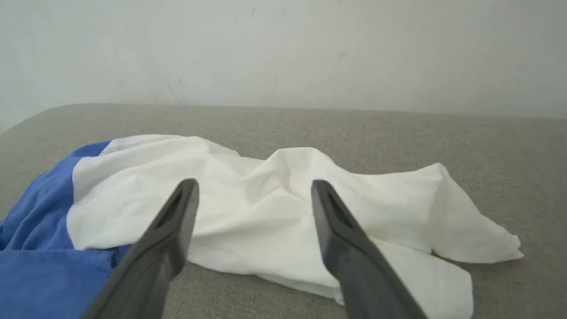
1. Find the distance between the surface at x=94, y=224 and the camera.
It's about 9 in away.
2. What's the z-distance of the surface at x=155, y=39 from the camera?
23 in or so.
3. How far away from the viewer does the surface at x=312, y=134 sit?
The camera is 15 in from the surface at x=312, y=134.
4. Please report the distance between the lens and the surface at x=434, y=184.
Approximately 7 in.
